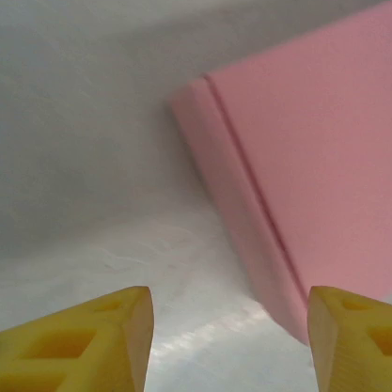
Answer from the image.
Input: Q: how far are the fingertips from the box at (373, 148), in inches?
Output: Approx. 3.2 in.
